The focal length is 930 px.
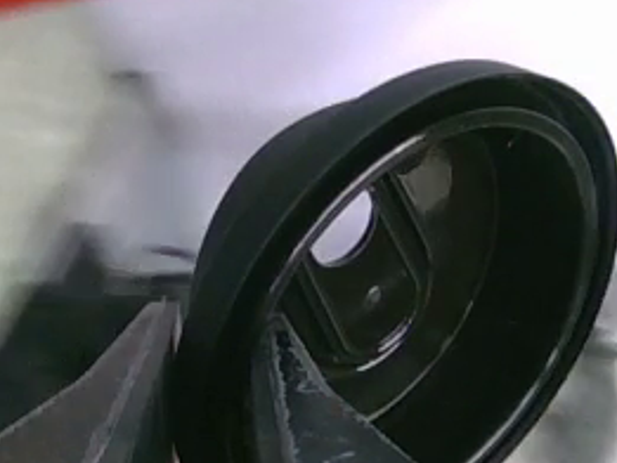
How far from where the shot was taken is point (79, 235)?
68.5cm

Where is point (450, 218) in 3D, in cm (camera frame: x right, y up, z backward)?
(2.7, 0.3, -18.0)

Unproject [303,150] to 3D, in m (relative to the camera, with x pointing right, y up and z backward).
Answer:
(-0.001, 0.012, -0.141)

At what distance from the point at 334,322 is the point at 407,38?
64.0 cm

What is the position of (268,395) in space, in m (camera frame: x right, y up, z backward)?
(-0.005, -0.018, -0.103)

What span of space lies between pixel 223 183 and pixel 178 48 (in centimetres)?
15.9

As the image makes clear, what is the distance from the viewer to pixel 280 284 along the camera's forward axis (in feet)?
0.428

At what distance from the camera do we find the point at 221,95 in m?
0.847

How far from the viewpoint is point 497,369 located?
0.190 m

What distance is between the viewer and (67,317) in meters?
0.630

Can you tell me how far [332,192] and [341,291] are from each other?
0.039m

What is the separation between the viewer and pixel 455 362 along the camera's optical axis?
0.625 feet

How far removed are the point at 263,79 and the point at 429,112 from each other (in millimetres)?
697

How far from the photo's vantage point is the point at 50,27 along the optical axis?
26.58 inches

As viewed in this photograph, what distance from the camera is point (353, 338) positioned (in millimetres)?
174

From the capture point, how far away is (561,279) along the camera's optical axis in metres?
0.184

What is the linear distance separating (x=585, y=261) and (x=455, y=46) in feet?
2.034

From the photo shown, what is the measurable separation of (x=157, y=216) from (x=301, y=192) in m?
0.686

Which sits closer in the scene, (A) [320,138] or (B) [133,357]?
(B) [133,357]
